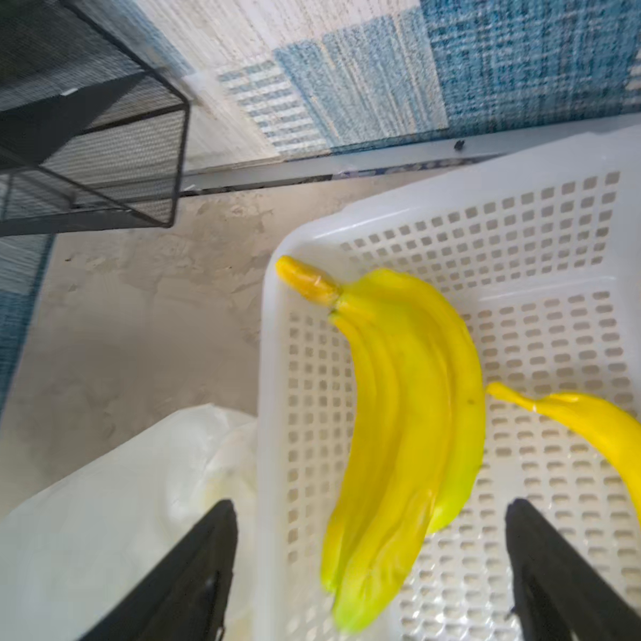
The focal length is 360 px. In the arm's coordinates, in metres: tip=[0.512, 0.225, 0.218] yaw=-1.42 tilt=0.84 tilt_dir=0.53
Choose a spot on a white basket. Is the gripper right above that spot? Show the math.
White basket: at (623, 258)
Spot straight below the gripper: (456, 481)
Gap right in the picture: about 0.111 m
Gap up in the picture: about 0.132 m
Picture right, in the arm's axes = (cos(yaw), sin(yaw)) = (cos(-1.42), sin(-1.42)) = (0.150, -0.989)
Picture up, in the arm's axes = (-sin(yaw), cos(yaw)) = (0.989, 0.150)
Move = gap right * picture right + gap up * picture up = 0.111 * (0.150, -0.989) + 0.132 * (0.989, 0.150) = (0.147, -0.090) m
New position = tip + move = (0.512, 0.225) + (0.147, -0.090) = (0.659, 0.135) m
Length of the move = sqrt(0.147^2 + (-0.090)^2) = 0.172 m
Lined up (within 0.02 m)? 0.172 >= 0.02, so no
